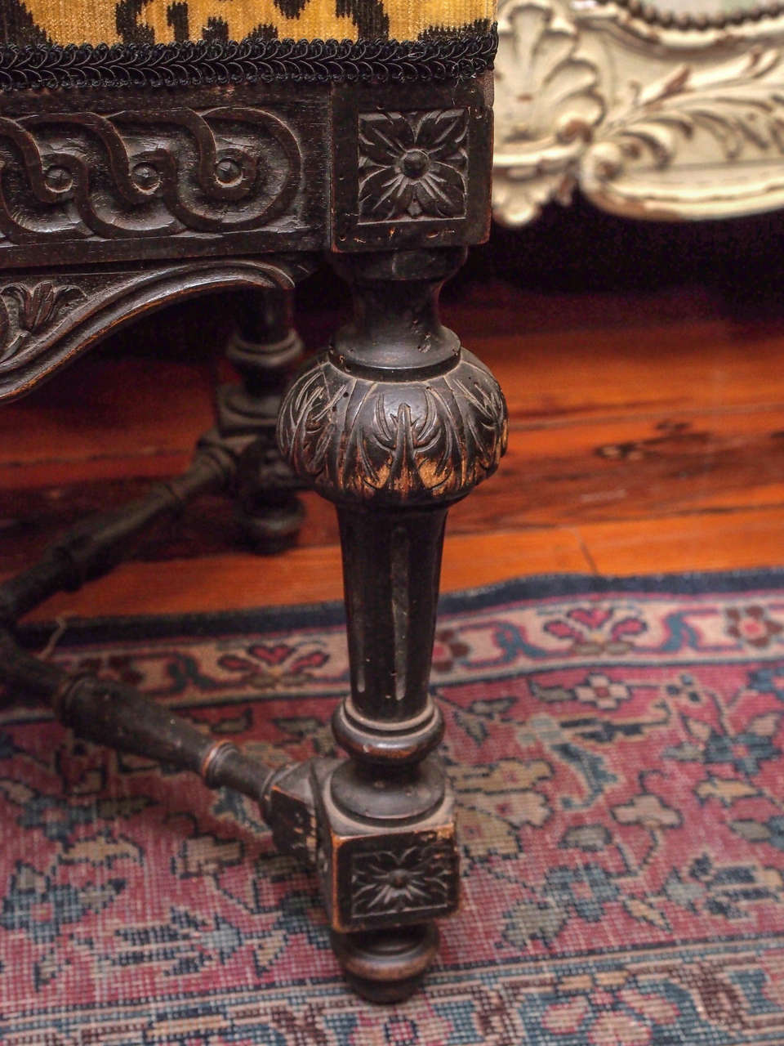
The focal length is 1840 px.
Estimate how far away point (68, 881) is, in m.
1.069
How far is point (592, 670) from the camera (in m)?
1.270
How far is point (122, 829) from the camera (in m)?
1.108
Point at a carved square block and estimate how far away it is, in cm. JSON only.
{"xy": [411, 164], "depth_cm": 79.3}
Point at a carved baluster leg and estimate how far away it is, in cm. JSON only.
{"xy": [393, 537], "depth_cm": 88.7}
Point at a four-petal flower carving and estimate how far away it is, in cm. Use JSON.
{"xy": [412, 164], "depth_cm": 79.3}
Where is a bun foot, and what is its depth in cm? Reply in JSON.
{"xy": [387, 960], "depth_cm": 98.5}
